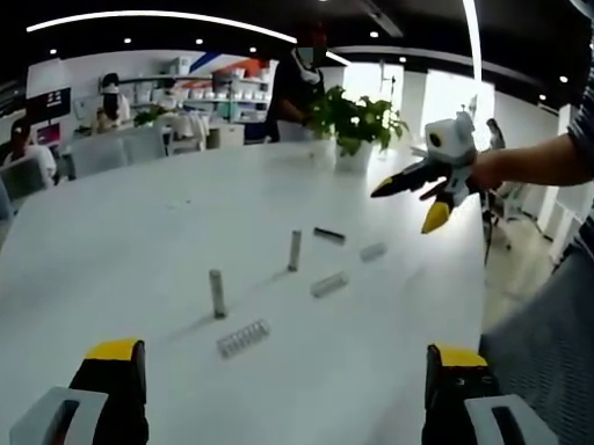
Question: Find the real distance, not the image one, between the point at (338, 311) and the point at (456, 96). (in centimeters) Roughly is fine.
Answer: 550 cm.

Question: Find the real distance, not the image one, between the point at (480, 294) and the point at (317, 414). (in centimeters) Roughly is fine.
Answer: 31 cm.

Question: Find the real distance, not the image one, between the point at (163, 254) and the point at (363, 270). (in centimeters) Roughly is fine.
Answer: 30 cm.

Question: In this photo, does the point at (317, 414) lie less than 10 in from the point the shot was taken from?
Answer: Yep.

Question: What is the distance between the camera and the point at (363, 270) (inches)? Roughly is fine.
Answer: 13 in.

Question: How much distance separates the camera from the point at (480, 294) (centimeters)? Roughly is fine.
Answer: 29 cm.

